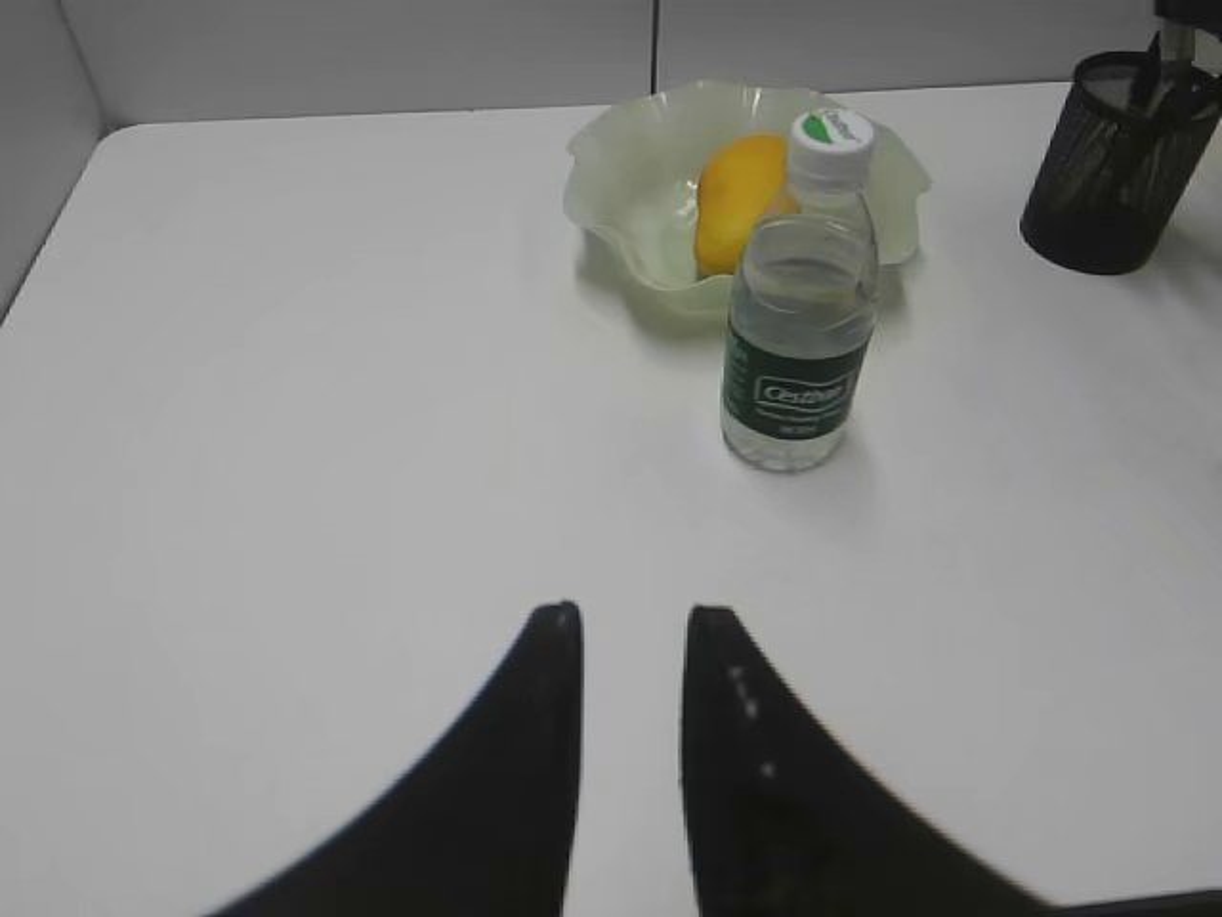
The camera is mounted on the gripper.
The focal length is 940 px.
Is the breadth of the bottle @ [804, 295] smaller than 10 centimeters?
Yes.
